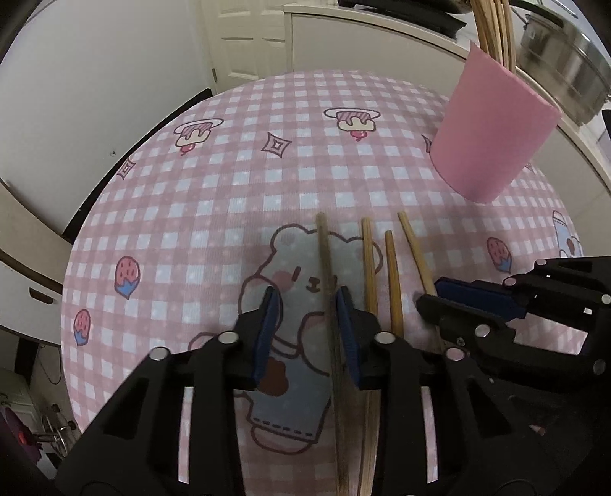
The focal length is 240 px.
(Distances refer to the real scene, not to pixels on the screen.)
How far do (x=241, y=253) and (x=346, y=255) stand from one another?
0.203 ft

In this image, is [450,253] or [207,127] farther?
[207,127]

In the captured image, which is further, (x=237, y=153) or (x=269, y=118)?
(x=269, y=118)

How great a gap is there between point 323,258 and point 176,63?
1565 millimetres

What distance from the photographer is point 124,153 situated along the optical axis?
103.2 centimetres

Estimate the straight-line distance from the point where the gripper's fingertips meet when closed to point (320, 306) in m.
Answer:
0.011

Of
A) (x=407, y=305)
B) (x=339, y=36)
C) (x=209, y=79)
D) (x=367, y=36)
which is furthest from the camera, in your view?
(x=209, y=79)

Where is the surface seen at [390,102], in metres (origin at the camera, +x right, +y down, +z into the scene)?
(0.089, -0.143, 0.215)

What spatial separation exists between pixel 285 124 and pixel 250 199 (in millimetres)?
85

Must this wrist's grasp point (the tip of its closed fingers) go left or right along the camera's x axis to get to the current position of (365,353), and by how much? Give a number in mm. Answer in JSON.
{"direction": "right", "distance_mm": 20}

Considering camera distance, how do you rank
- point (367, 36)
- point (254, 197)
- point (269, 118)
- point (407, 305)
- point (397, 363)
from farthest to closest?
1. point (367, 36)
2. point (269, 118)
3. point (254, 197)
4. point (407, 305)
5. point (397, 363)

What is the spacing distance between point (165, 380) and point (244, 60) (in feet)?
4.667

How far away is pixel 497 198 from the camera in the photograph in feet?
0.526

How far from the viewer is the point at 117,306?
11.7cm

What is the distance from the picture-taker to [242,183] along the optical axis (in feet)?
0.528

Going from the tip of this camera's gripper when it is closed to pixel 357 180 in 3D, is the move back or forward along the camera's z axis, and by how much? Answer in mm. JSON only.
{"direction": "forward", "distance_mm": 32}

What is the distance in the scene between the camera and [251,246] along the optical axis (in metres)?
0.139

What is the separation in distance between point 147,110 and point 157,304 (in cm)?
146.9

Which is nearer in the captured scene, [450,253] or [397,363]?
[397,363]

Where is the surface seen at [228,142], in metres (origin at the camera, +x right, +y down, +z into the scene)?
(-0.067, -0.079, 0.182)

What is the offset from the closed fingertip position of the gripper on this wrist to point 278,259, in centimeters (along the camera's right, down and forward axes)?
(-1.7, -2.1, 0.5)

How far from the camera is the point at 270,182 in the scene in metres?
0.161

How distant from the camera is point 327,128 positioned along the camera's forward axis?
0.190 meters

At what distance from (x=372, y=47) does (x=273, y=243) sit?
409mm

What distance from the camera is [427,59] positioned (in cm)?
27.9

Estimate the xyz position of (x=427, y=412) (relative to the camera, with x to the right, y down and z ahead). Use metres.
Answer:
(0.068, 0.101, 0.093)

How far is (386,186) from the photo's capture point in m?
0.161
